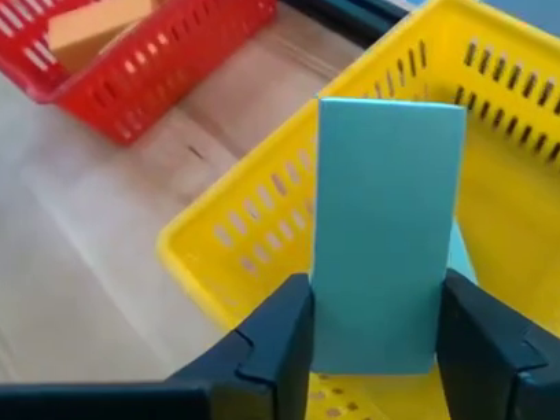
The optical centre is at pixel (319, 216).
- From the gripper camera's point of view, where exactly is the teal bar? Please answer with x, y, z in m using the axes x right, y down, z forward.
= 0.012, 0.004, 0.091
